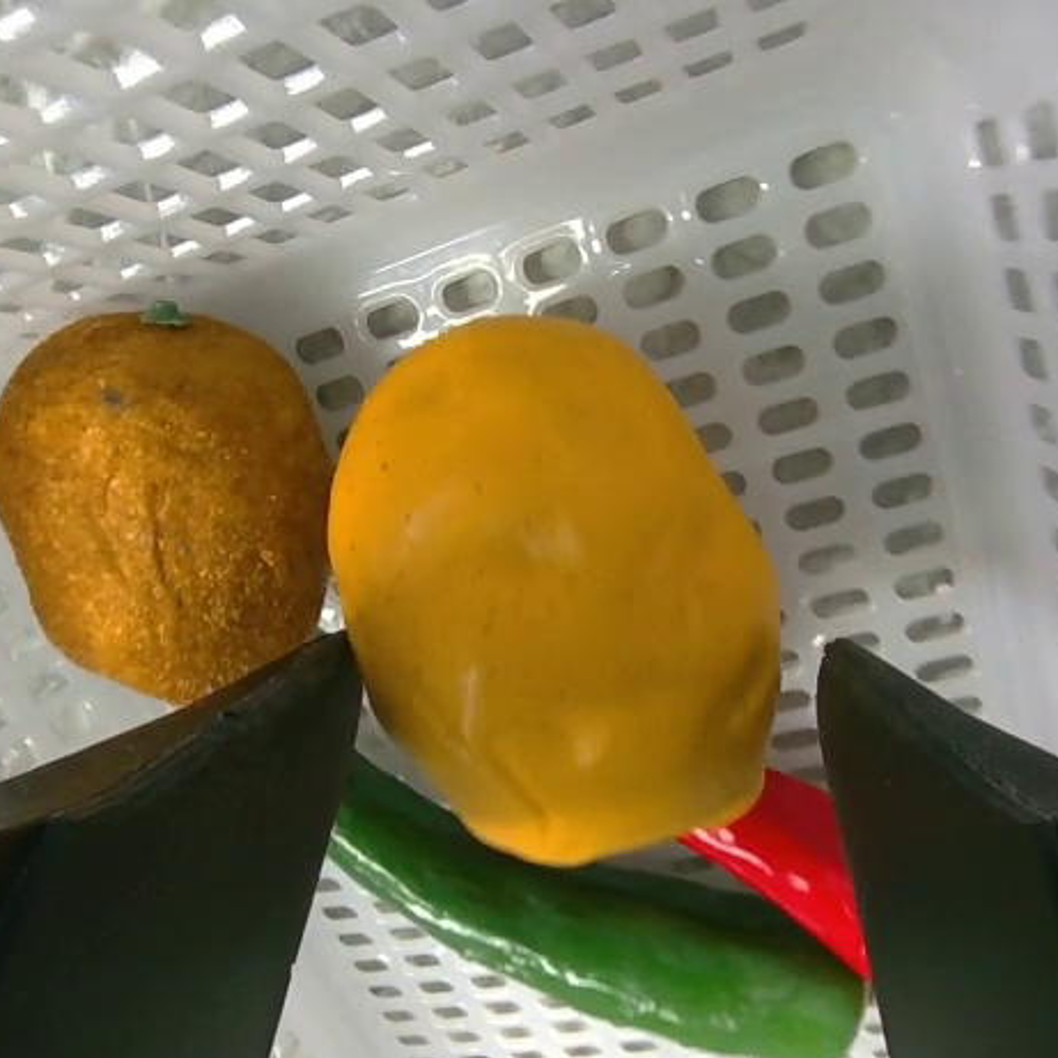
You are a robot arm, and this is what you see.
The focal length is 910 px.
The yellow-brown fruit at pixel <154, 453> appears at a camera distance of 13.8 cm.
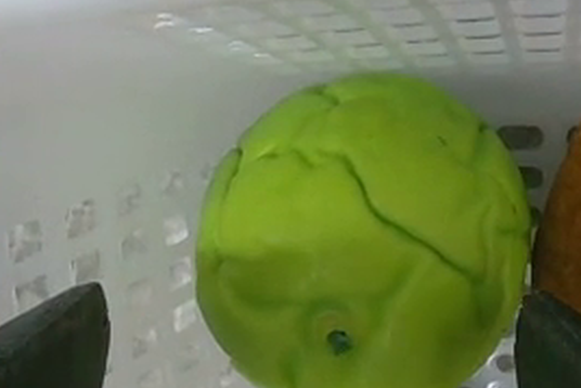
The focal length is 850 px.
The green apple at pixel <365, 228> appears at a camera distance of 14.0 cm.
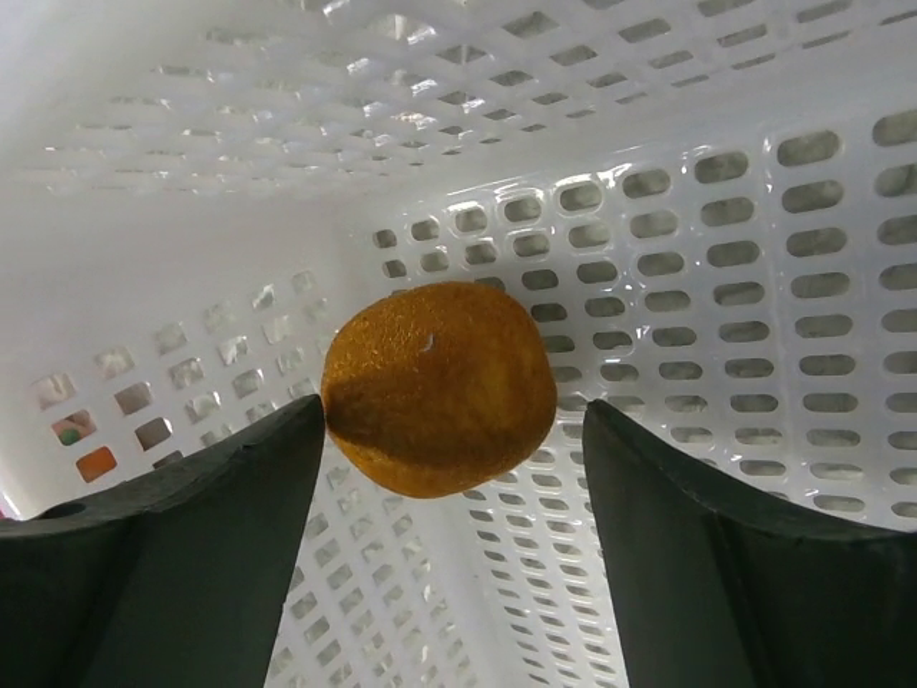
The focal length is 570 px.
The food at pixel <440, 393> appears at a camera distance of 14.0 cm.
